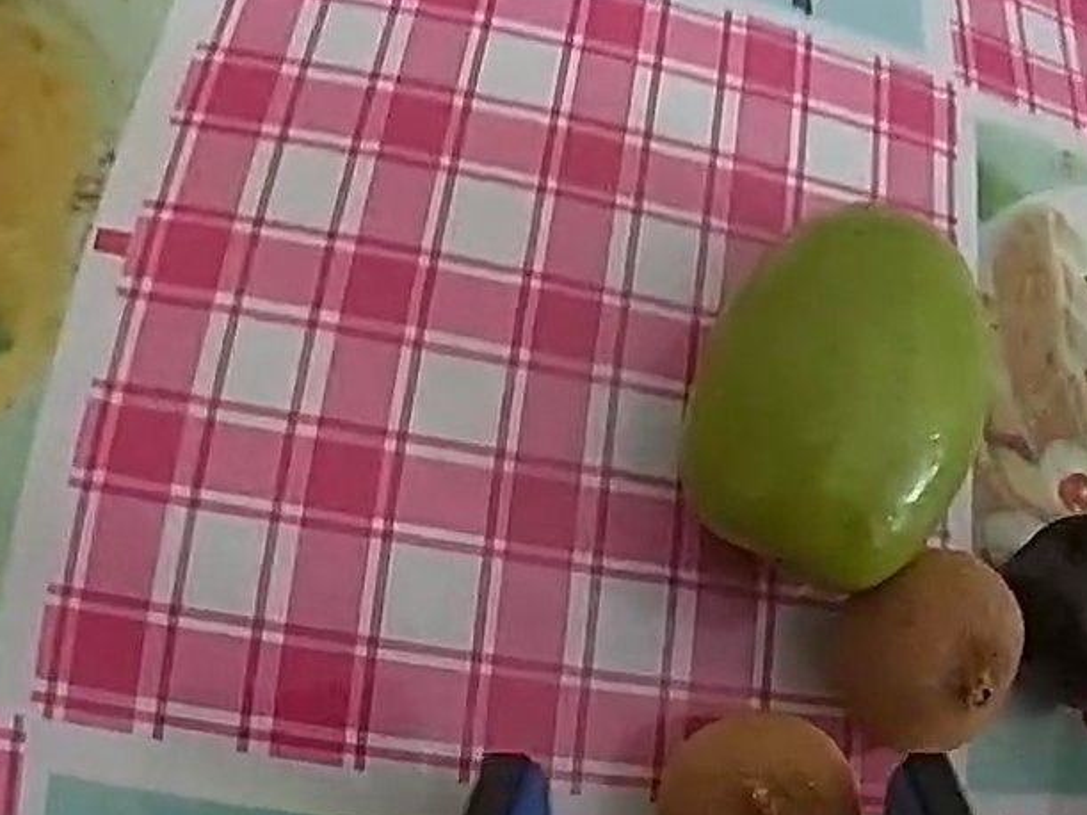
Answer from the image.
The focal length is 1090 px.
Query: Which object is physically narrower, the green fruit at pixel (835, 419) or the brown kiwi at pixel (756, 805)?
Result: brown kiwi
Query: Tell me the move, in the camera's own directions (left/right, up/down, forward/back), that brings the green fruit at pixel (835, 419) to where the brown kiwi at pixel (756, 805) is. I need it in centimetres. A rough figure will do.
Result: left: 1, down: 4, back: 0
